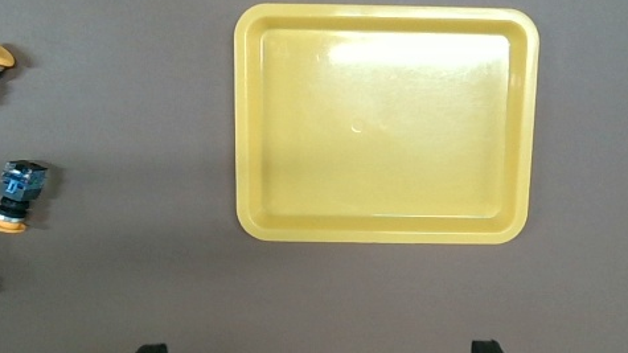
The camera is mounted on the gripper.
1. Hey, how wide's the yellow tray in cm? Just the number.
33
2. How far is the yellow tray from me, looking through this camera in cm? Just the number.
59
